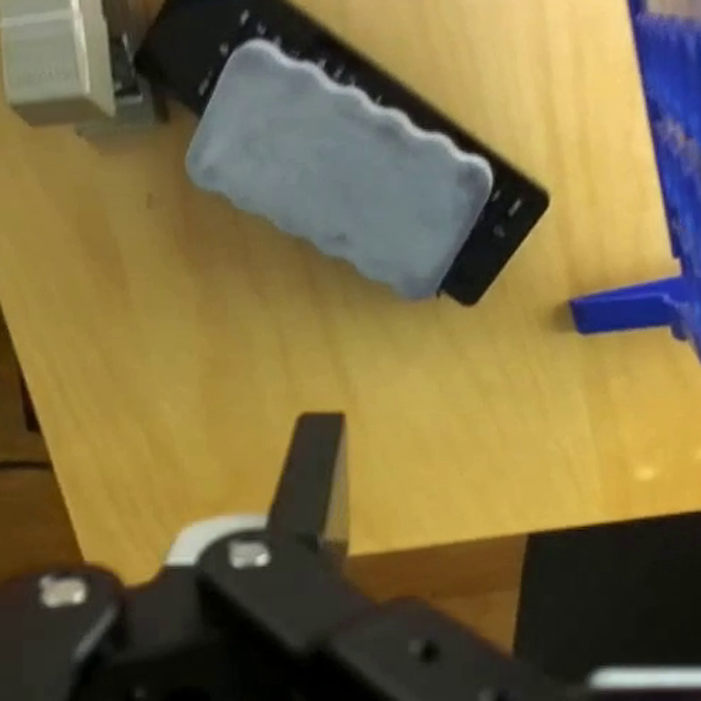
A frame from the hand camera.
What gripper opening do I need for the grey block near [320, 160]? Report lengths in cm. Answer: 5.5 cm
What's the real length of the grey block near [320, 160], longest dimension? Report lengths in cm. Answer: 10.2 cm
